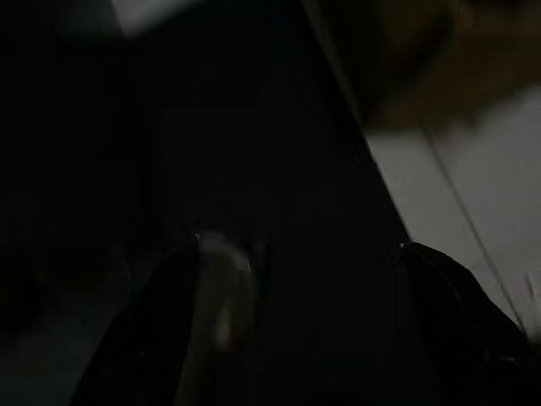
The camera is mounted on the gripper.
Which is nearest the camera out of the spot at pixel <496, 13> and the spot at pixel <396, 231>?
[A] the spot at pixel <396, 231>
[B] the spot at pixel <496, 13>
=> [B]
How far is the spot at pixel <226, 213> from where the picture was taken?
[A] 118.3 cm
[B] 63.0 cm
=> [B]
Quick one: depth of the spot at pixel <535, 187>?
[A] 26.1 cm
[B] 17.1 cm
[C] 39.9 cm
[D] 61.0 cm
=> [D]
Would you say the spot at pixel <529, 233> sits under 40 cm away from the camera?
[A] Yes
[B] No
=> [B]
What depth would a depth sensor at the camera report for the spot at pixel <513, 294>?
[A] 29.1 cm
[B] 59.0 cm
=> [B]
